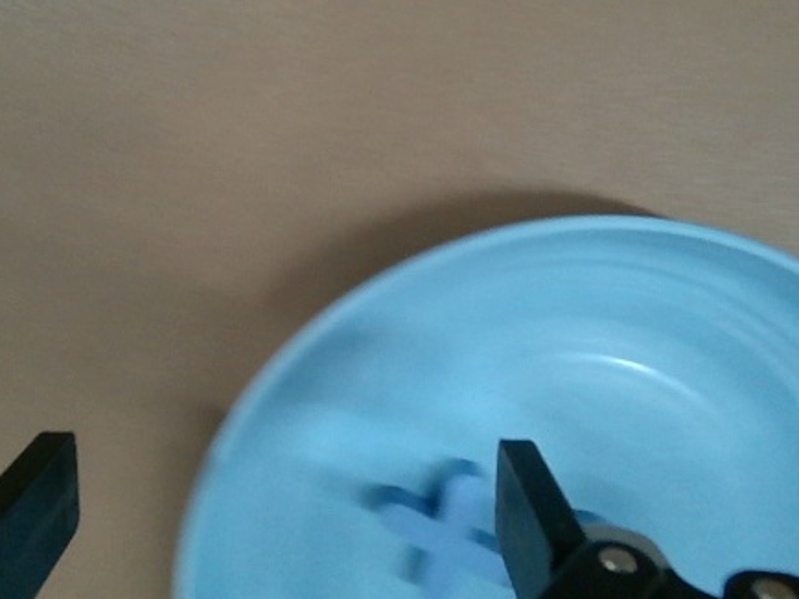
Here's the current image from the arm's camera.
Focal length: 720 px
Vertical direction of the plate at (x=696, y=360) from the X-like blue letter at (x=448, y=526) in the frame: up
Moving the X-like blue letter at (x=448, y=526) over to the plate at (x=696, y=360) requires a horizontal shift in the frame to the right.
